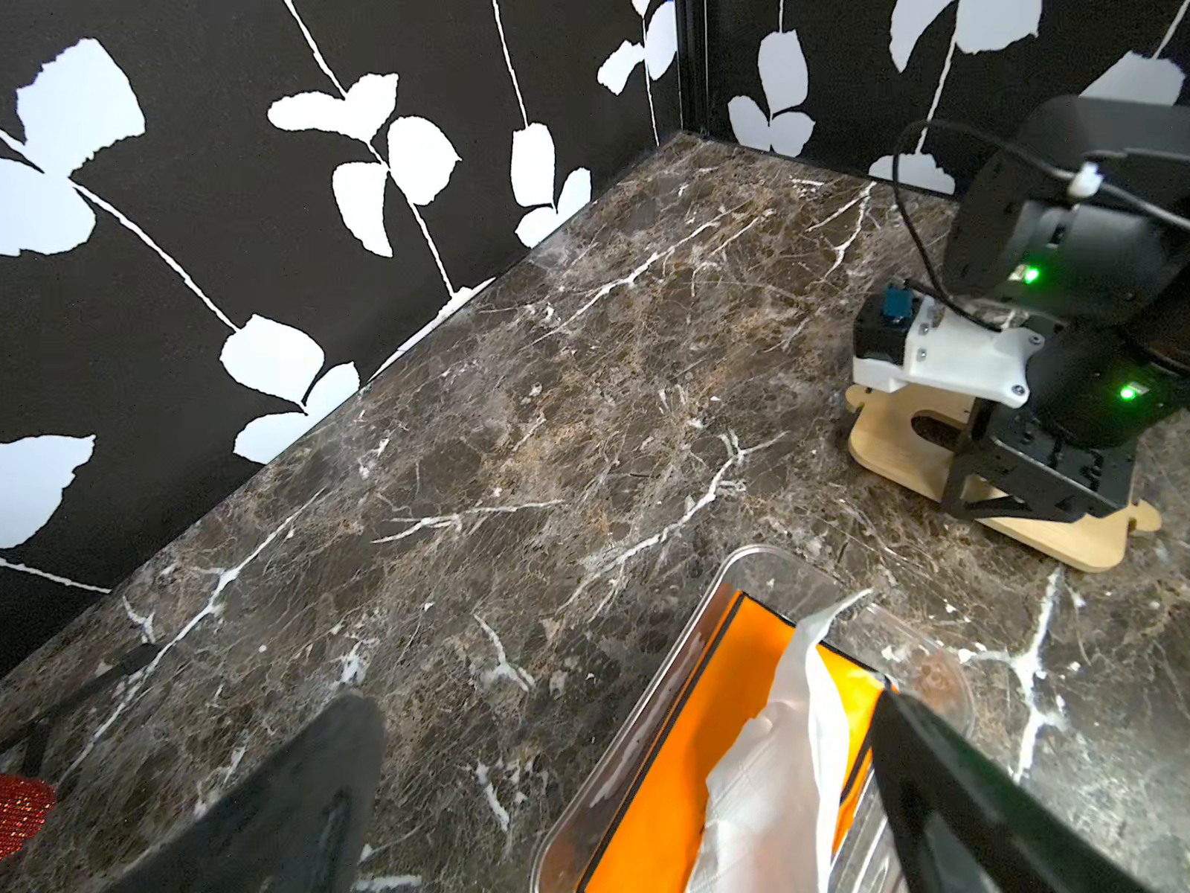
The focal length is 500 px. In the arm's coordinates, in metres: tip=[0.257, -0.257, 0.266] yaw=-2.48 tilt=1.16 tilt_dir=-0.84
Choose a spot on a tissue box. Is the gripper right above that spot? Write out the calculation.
Tissue box: at (738, 708)
Where the gripper would land: (685, 802)
Error right in the image ≈ 0.028 m
Error up in the image ≈ 0.034 m
Image right, in the arm's axes = (cos(yaw), sin(yaw)) = (cos(-2.48), sin(-2.48)) = (-0.789, -0.614)
Image up, in the arm's axes = (-sin(yaw), cos(yaw)) = (0.614, -0.789)
Move = error right · image right + error up · image up = 0.028 · (-0.789, -0.614) + 0.034 · (0.614, -0.789) = (-0.001, -0.044) m
New position = tip + move = (0.257, -0.257) + (-0.001, -0.044) = (0.256, -0.301) m
Length of the move = √((-0.001)² + (-0.044)²) = 0.044 m
Lined up (within 0.02 m)? 0.044 ≥ 0.02, so no
